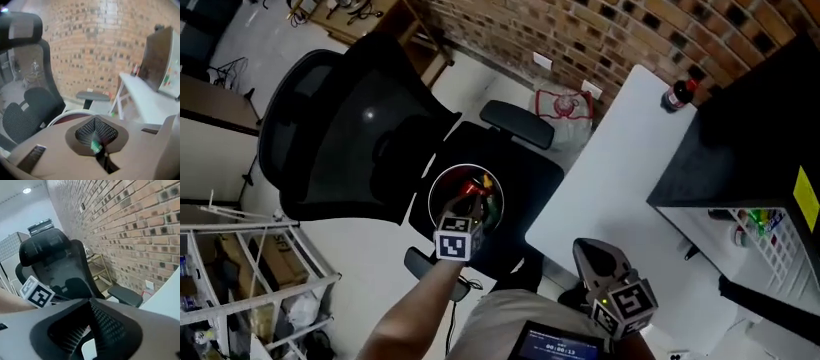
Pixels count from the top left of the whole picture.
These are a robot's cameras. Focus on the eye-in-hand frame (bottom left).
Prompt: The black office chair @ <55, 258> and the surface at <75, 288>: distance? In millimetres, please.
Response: Approximately 258mm

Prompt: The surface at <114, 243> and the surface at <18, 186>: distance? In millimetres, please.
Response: Approximately 2335mm

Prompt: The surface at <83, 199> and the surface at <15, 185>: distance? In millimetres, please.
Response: Approximately 1667mm

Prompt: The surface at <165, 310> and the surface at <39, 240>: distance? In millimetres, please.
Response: Approximately 696mm

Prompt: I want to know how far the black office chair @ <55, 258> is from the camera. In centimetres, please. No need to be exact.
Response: Approximately 61cm

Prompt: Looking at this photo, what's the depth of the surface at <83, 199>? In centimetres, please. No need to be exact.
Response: Approximately 104cm

